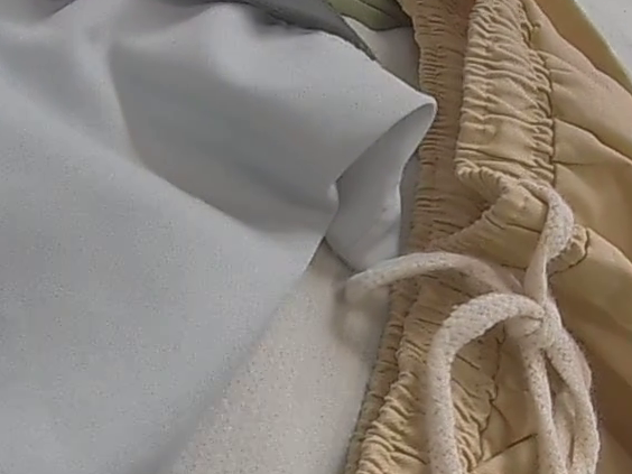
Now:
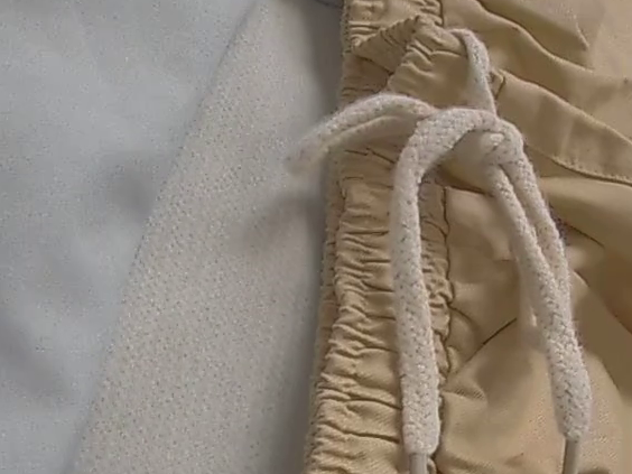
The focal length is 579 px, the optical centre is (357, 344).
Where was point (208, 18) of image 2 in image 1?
[211, 345]
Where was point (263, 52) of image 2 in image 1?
[285, 360]
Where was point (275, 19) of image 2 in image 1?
[306, 311]
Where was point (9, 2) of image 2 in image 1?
out of view
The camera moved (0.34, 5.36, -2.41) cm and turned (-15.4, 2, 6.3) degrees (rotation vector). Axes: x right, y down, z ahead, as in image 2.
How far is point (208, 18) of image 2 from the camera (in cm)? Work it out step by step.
Match in image 1: (211, 345)
Lens distortion: too large to triangulate
Depth: about 13.0 cm
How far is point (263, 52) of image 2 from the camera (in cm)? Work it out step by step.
Match in image 1: (285, 360)
Lens distortion: too large to triangulate
Depth: about 15.3 cm
